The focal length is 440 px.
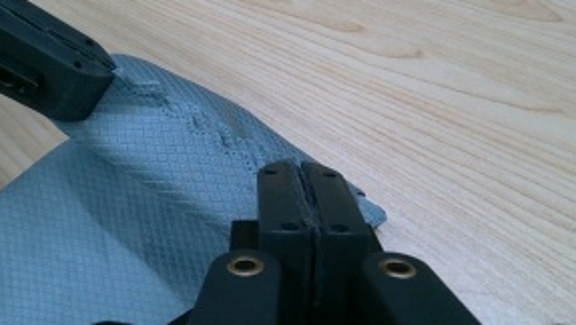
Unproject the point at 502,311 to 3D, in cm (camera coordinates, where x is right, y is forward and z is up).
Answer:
(7.1, 14.7, -5.0)

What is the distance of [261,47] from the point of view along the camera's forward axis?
8.83 inches

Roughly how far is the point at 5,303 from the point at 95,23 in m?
0.158

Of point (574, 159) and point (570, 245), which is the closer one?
point (570, 245)

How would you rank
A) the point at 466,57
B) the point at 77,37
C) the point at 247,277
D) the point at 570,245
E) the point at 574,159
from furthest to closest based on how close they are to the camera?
the point at 466,57 → the point at 574,159 → the point at 570,245 → the point at 77,37 → the point at 247,277

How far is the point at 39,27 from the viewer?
129 mm

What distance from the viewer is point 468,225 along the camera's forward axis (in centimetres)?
16.6

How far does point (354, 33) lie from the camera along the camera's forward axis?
0.754 feet

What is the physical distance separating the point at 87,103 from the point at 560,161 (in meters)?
0.181

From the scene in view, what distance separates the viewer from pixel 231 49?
22.4 cm

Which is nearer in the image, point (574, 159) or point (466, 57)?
point (574, 159)

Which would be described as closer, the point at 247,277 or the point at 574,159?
the point at 247,277

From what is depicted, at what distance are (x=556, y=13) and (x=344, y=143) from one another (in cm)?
14.2

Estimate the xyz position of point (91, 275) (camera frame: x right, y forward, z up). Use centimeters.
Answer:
(-7.2, 15.3, -4.2)

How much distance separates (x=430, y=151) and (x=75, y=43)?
5.50 inches

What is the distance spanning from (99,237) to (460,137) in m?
0.153

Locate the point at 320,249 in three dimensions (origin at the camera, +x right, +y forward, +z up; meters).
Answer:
(0.005, 0.075, -0.015)

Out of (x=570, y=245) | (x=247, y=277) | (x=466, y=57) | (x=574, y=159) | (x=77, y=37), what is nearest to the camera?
(x=247, y=277)

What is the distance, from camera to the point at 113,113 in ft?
0.470

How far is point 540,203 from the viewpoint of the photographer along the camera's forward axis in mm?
171

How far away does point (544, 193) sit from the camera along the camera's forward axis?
0.569ft

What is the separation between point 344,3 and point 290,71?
0.198 ft

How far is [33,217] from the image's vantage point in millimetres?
165
